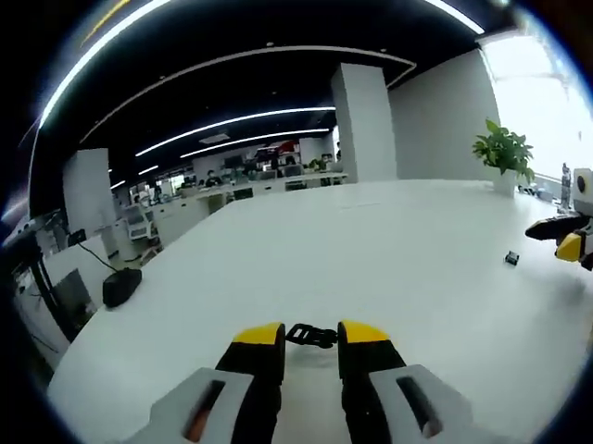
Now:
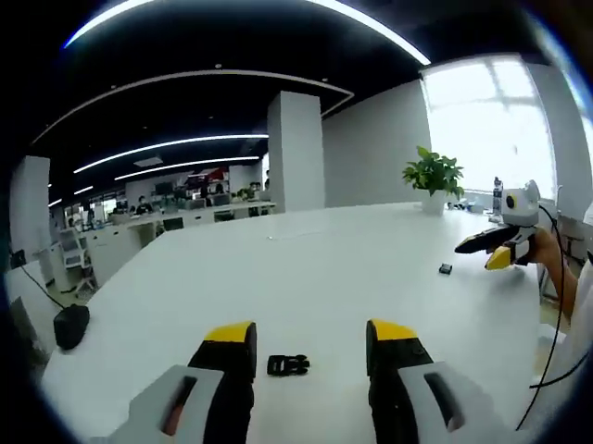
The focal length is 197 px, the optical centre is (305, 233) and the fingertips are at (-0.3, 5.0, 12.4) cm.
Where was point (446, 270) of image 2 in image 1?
[512, 260]
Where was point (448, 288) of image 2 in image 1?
[513, 278]
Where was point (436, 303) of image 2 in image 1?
[498, 294]
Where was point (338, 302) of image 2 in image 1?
[389, 280]
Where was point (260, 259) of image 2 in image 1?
[319, 227]
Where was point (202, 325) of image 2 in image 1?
[250, 294]
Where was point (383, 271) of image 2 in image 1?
[444, 251]
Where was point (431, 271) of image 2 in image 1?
[495, 259]
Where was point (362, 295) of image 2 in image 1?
[417, 275]
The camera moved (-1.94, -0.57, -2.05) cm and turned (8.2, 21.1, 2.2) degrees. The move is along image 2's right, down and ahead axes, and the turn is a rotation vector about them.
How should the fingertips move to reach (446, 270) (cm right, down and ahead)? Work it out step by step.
Same point in image 1: (512, 260)
Lens distortion: too large to triangulate
Depth by eye ≈ 24.8 cm
Right of the camera ≈ 22.2 cm
Down from the camera ≈ 5.9 cm
From the fingertips = (right, down, depth) - fingertips = (22.2, 5.9, 24.8) - (-0.3, 5.0, 12.4) = (22.5, 0.9, 12.4) cm
Would the fingertips close on that exact spot? no
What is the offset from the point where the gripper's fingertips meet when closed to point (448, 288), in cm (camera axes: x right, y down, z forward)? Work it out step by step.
Same point in image 1: (513, 278)
Lens distortion: too large to triangulate
Depth by eye ≈ 20.7 cm
Right of the camera ≈ 19.5 cm
Down from the camera ≈ 7.4 cm
From the fingertips = (right, down, depth) - fingertips = (19.5, 7.4, 20.7) - (-0.3, 5.0, 12.4) = (19.8, 2.4, 8.3) cm
Would the fingertips close on that exact spot? no
